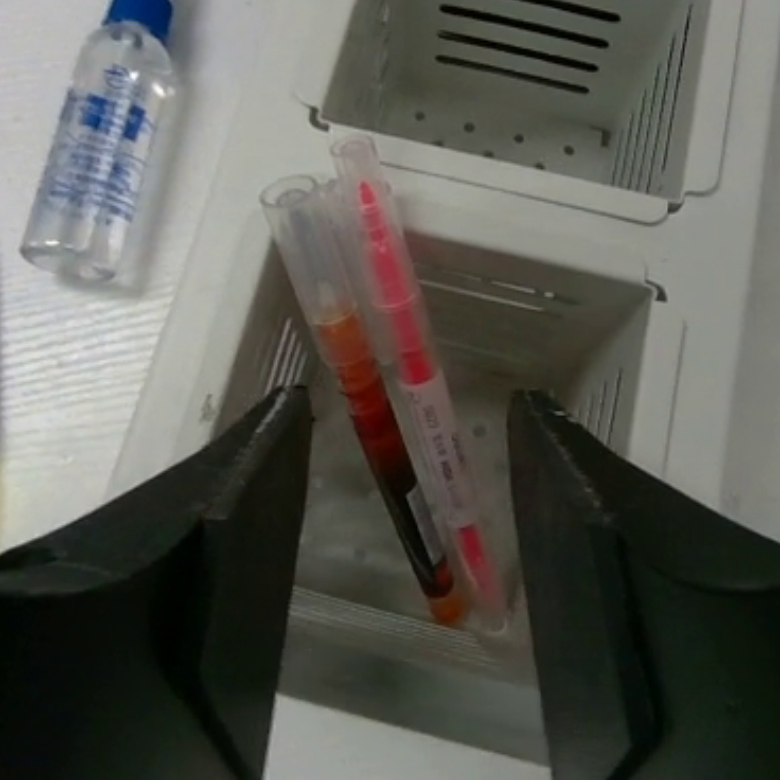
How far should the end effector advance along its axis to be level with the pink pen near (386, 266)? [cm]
2.2 centimeters along the approach axis.
